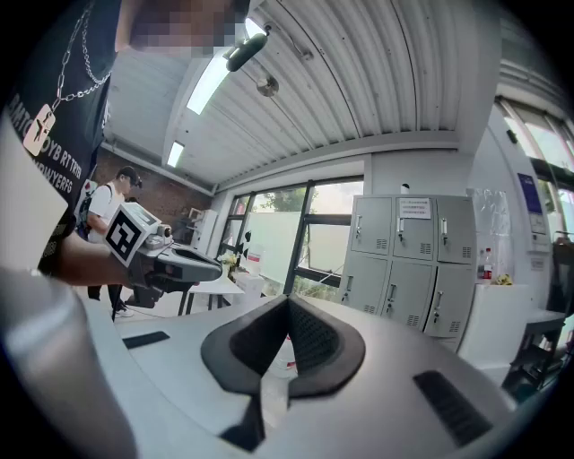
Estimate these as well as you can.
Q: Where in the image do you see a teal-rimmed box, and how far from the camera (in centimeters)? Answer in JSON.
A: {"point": null, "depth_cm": null}
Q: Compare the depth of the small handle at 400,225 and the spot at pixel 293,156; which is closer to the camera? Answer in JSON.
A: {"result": "small handle at 400,225"}
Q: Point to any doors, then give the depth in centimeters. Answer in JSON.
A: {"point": [412, 241], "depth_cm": 69}
